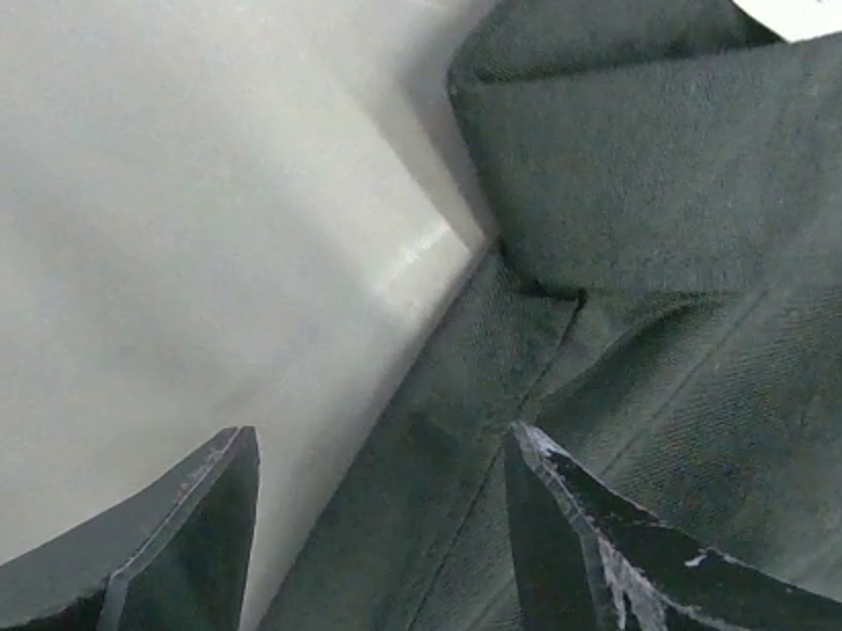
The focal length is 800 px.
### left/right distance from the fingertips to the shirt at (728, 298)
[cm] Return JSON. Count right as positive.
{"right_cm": 7.7}

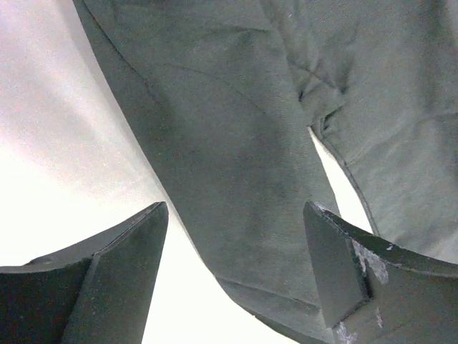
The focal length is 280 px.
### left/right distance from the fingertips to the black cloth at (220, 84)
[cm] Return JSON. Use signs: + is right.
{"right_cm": -0.9}

